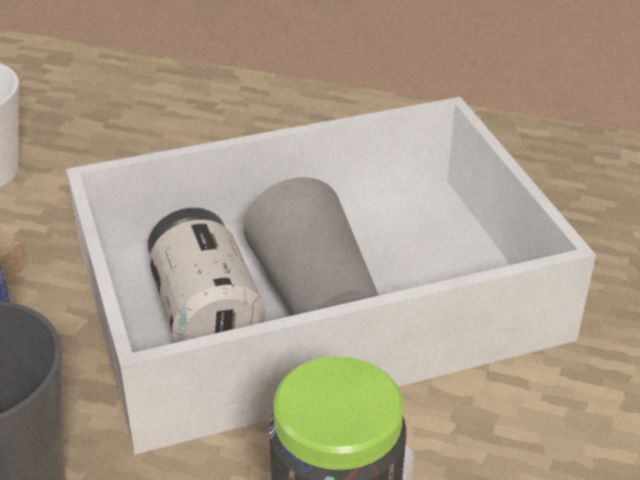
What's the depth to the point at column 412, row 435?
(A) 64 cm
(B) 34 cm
(A) 64 cm
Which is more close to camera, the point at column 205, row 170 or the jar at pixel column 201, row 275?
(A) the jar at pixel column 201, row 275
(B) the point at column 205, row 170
(A) the jar at pixel column 201, row 275
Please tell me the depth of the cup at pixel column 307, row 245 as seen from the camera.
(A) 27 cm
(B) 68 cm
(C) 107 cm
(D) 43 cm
(B) 68 cm
